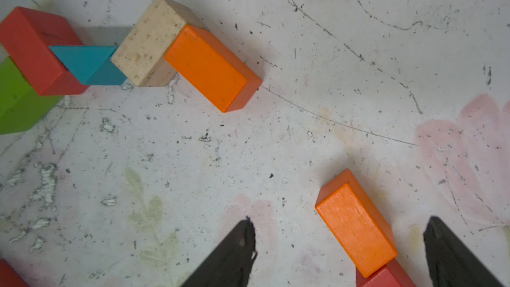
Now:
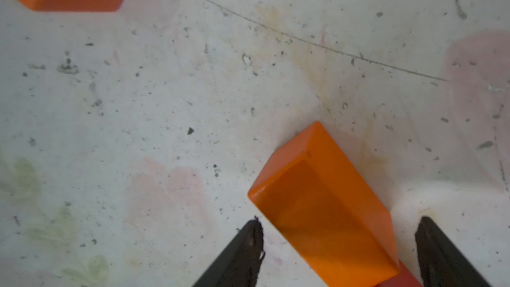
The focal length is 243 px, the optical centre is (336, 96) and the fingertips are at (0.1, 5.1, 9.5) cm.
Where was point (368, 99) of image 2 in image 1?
[375, 155]
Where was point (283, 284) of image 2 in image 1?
out of view
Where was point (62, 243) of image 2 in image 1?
[163, 263]
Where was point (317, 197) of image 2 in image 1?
[352, 207]
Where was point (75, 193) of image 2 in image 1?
[185, 221]
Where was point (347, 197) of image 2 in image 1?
[367, 209]
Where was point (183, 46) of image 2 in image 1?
[275, 126]
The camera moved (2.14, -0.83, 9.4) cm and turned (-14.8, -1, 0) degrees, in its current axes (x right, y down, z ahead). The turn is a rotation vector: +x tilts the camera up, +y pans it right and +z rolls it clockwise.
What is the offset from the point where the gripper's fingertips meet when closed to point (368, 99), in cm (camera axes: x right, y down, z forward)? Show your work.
In image 1: (375, 155)
Lens distortion: small, but non-square pixels can throw off triangulation
Estimated depth: about 10.8 cm
Right of the camera = (x - centre x) * depth / focal length = (368 - 336) * 10.8 / 243 = 1.4 cm
Down from the camera = (y - centre y) * depth / focal length = (99 - 96) * 10.8 / 243 = 0.1 cm
Offset = (right, down, depth) - fingertips = (1.4, 0.1, 10.8) - (0.1, 5.1, 9.5) = (1.3, -5.0, 1.3) cm
Between the fingers? no
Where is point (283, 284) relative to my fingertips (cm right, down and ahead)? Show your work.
In image 1: out of view, so can't triangulate
Estimated depth: about 14.4 cm
Right of the camera: about -3.1 cm
Down from the camera: about 10.4 cm
Offset = (right, down, depth) - fingertips = (-3.1, 10.4, 14.4) - (0.1, 5.1, 9.5) = (-3.2, 5.3, 4.9) cm
Between the fingers? no
